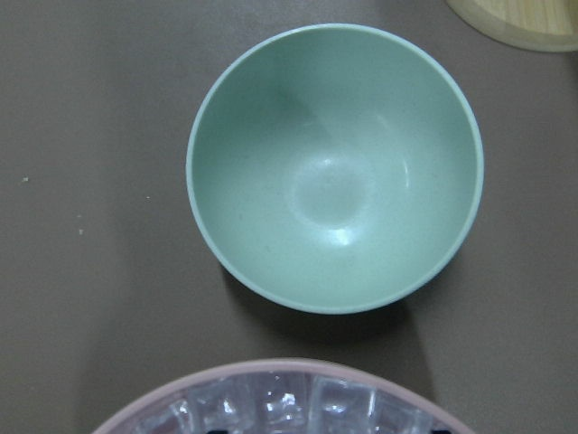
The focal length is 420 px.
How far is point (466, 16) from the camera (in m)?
0.250
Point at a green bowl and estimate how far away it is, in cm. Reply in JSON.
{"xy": [336, 157], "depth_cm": 24.4}
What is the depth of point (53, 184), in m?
0.260
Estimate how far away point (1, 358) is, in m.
0.250
